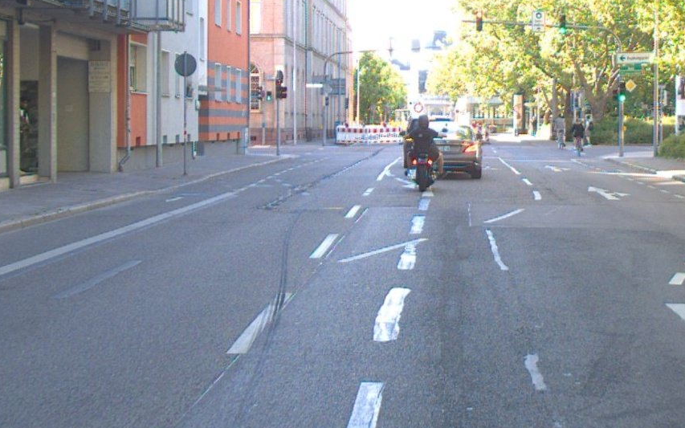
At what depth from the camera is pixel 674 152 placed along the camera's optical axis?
47.9 m

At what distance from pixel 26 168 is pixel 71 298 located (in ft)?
61.0

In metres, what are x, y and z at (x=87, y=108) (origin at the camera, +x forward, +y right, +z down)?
(35.35, -6.75, -2.72)

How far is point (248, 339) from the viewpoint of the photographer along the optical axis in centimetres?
935

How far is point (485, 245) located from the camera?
16.0 m

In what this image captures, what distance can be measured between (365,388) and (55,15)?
22862 millimetres

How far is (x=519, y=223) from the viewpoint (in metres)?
19.1

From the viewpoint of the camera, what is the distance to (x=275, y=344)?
9023 mm

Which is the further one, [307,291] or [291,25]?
[291,25]

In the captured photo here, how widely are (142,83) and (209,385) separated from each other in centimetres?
3139

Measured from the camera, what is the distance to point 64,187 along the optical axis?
28.6 meters

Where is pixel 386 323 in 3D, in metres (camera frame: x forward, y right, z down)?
(9.98, 0.34, 0.79)

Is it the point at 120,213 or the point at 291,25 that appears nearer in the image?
the point at 120,213

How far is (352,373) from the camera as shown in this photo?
8.08 metres

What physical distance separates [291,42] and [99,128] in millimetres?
43064

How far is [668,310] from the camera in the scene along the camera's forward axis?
10.5 meters

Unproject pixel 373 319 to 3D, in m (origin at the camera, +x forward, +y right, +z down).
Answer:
(10.27, 0.25, 0.78)

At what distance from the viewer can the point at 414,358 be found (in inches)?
339

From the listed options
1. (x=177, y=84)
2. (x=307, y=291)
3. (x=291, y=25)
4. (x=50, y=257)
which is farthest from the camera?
(x=291, y=25)

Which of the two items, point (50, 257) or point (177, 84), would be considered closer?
point (50, 257)

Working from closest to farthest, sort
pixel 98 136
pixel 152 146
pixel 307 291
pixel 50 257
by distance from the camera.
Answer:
pixel 307 291
pixel 50 257
pixel 98 136
pixel 152 146

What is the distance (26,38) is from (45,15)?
1048mm

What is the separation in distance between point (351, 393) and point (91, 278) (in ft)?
21.0
